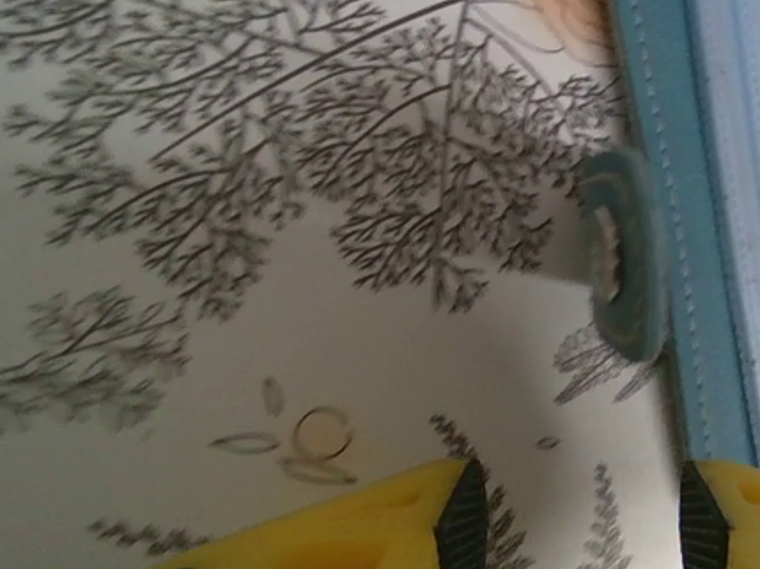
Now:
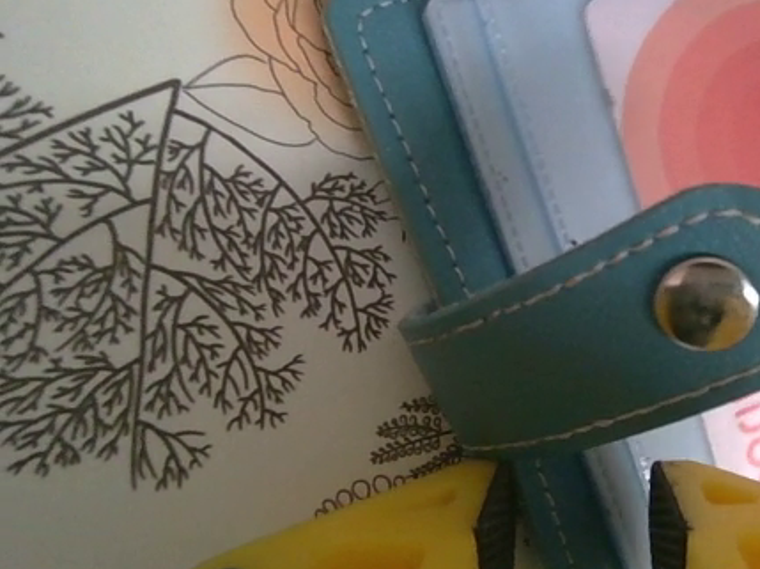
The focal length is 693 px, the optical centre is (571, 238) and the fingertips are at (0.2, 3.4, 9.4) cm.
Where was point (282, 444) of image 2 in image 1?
[537, 287]
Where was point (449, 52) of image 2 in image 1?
out of view
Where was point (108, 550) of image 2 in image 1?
[418, 354]
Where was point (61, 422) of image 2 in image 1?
[388, 252]
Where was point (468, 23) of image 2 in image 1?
out of view
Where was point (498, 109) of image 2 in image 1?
[728, 16]
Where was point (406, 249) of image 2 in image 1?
[627, 139]
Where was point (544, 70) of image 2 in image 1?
out of view
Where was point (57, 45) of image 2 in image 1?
out of view
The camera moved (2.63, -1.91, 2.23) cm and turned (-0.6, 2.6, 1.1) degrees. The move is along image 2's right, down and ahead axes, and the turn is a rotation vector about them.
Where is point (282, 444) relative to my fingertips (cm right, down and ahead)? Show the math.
Same point in image 1: (537, 287)
Lens distortion: small
With the camera's turn undone = (537, 287) rotated by (0.6, -2.6, -1.1) degrees = (506, 281)
Shift in x = 506 - 282 = 224 px
Pixels from centre = 506 - 571 = -65 px
Depth = (focal length * move right - pixels from centre * move ahead) / shift = (693 * 2.63 - (-65) * 2.23) / 224 = (1822.59 - (-144.95)) / 224 = 1967.54 / 224 = 8.8 cm
Right of the camera = (x - centre x) * depth / focal length = (282 - 571) * 8.8 / 693 = -3.7 cm
Down from the camera = (y - centre y) * depth / focal length = (444 - 238) * 8.8 / 693 = 2.6 cm
From the fingertips = (right, down, depth) - fingertips = (-3.7, 2.6, 8.8) - (0.2, 3.4, 9.4) = (-3.9, -0.8, -0.6) cm
Between the fingers? maybe
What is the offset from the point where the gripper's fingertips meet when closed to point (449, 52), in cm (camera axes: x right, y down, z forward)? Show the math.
Same point in image 1: out of view, so can't triangulate
Depth ~ 8.8 cm
Right of the camera = (x - centre x) * depth / focal length = (449 - 571) * 8.8 / 693 = -1.5 cm
Down from the camera = (y - centre y) * depth / focal length = (52 - 238) * 8.8 / 693 = -2.4 cm
From the fingertips = (right, down, depth) - fingertips = (-1.5, -2.4, 8.8) - (0.2, 3.4, 9.4) = (-1.7, -5.8, -0.6) cm
Between the fingers? no
